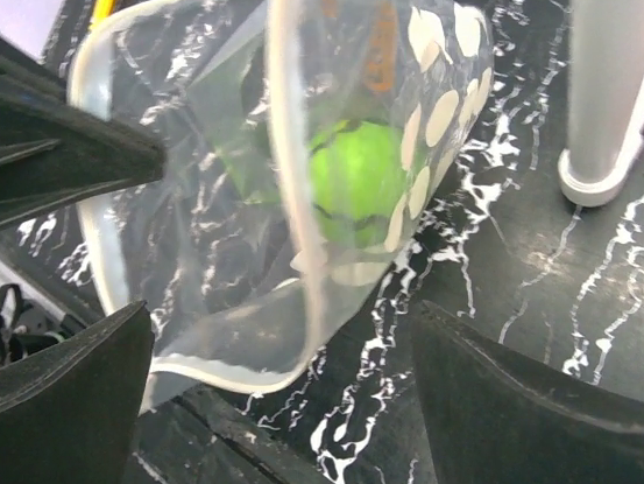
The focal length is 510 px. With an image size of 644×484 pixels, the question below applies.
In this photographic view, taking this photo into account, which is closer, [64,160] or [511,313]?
[64,160]

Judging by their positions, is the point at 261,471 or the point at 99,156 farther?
the point at 261,471

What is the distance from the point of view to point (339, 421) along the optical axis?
1.267 feet

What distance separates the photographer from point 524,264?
1.156ft

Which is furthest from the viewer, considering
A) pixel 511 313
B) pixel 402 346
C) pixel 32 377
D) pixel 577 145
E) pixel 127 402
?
pixel 402 346

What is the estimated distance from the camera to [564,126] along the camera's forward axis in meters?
0.358

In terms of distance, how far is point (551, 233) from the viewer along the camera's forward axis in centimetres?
34.9

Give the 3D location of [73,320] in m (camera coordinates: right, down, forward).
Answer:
(-0.273, 0.086, 0.535)

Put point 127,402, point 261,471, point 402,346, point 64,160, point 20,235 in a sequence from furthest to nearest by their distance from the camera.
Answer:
point 20,235, point 261,471, point 402,346, point 64,160, point 127,402

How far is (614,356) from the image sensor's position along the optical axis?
0.321m

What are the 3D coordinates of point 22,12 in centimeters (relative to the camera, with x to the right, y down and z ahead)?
(-39.4, -30.3, 63.5)

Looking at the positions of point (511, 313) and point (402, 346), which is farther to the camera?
point (402, 346)

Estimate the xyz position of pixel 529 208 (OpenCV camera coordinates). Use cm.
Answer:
(14.2, -2.3, 35.8)

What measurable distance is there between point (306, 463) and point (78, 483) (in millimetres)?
327

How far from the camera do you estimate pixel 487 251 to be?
36.4 cm

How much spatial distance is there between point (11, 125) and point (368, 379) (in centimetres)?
29.8

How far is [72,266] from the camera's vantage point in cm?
55.1

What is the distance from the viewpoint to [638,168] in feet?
1.098

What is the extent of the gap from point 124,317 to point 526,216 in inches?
11.96

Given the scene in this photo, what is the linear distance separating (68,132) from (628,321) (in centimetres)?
32.7

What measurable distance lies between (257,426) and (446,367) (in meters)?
0.333

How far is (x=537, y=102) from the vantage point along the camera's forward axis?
36.9cm

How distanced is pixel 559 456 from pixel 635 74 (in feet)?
0.593
